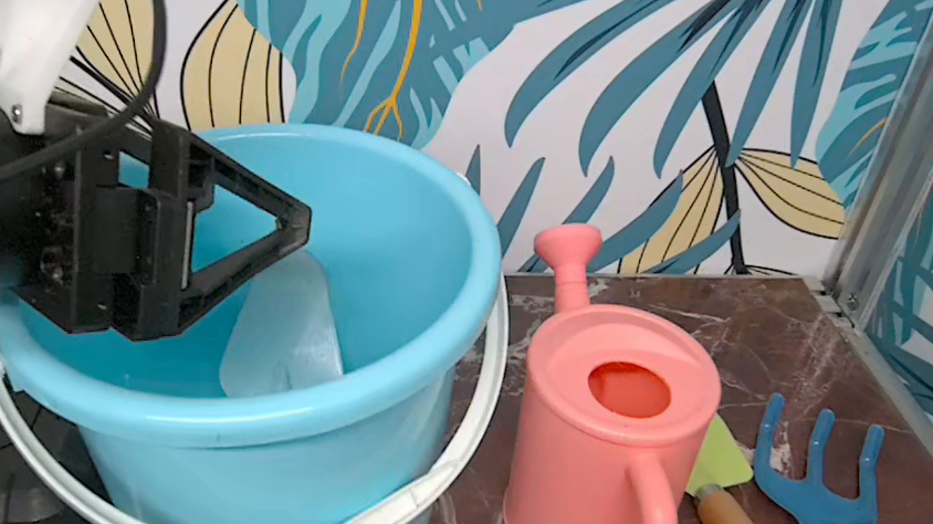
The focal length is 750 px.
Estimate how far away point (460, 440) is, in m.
0.35
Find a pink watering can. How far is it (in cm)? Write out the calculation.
Location: (633, 451)
Edge pixels: (521, 413), (703, 435)
Apparent span = sqrt((703 - 521)^2 + (435 - 413)^2) = 183 px
True span: about 8.6 cm
Distance = focal length * true span / apparent span = 750 * 8.6 / 183 = 35.2 cm
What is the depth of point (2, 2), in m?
0.25
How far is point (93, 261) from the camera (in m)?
0.24
